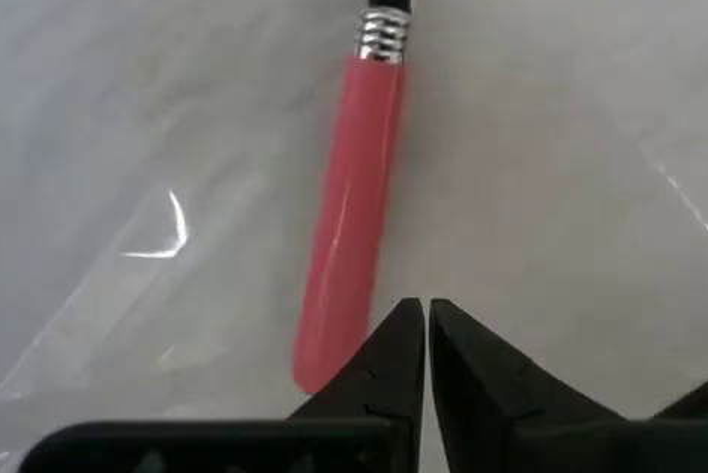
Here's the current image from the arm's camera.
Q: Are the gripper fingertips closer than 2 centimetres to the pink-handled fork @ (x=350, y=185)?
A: nope
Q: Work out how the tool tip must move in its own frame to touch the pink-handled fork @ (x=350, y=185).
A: left 1.8 centimetres, up 2.6 centimetres and forward 1.9 centimetres
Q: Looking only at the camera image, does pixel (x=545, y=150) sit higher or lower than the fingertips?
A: higher
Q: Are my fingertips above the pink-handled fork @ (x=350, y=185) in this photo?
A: nope
